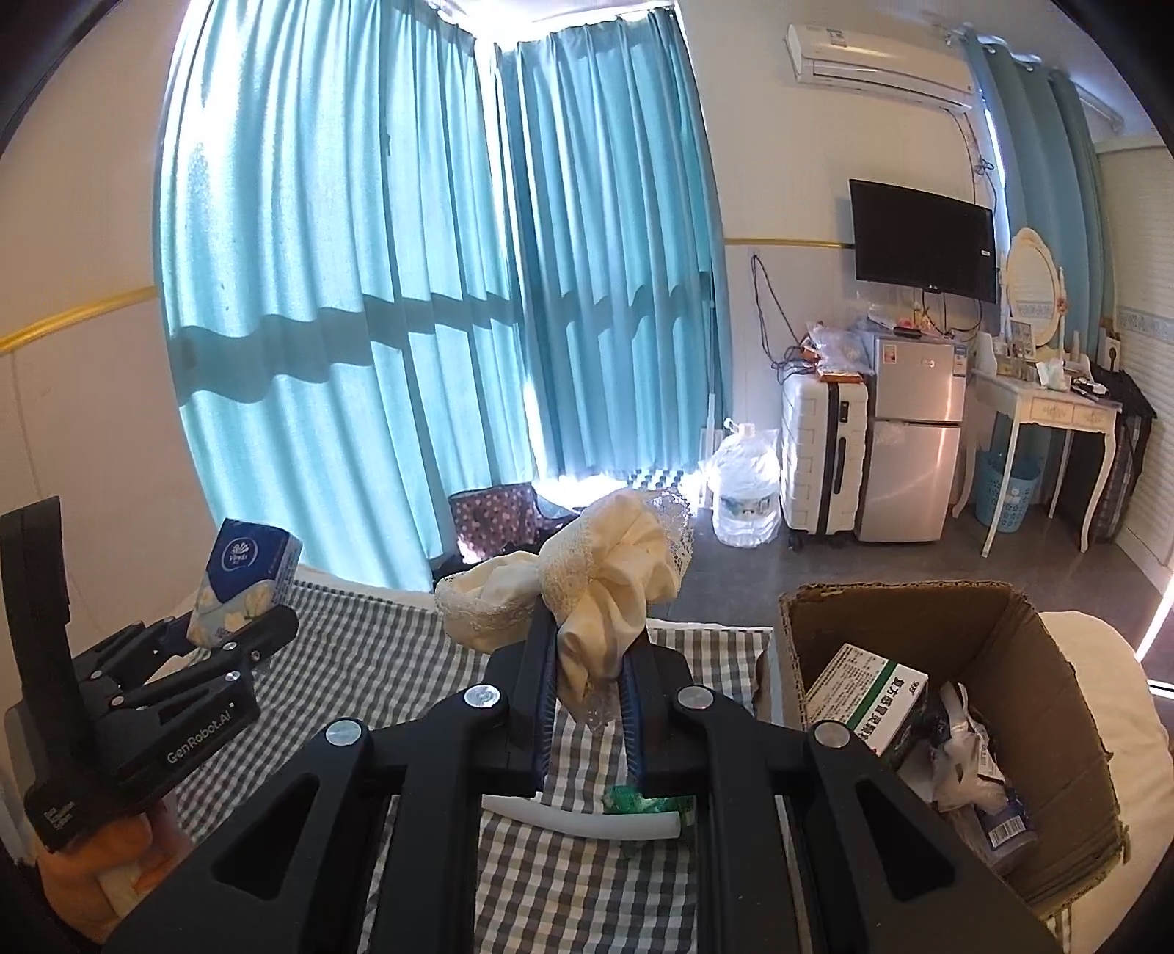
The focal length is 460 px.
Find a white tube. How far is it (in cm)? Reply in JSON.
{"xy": [523, 809], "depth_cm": 30.9}
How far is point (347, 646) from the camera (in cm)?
50.1
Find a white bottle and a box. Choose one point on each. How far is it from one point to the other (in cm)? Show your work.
White bottle: at (743, 472), depth ≈ 157.7 cm
Box: at (866, 690), depth ≈ 24.5 cm
Gap in the image plane ≈ 43.5 cm
Depth gap = 157.7 − 24.5 = 133.2 cm
Straight-line distance = √(gap in the image plane² + depth gap²) = √(43.5² + 133.2²) = 140.1 cm
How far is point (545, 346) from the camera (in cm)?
202.7
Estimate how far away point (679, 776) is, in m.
0.063
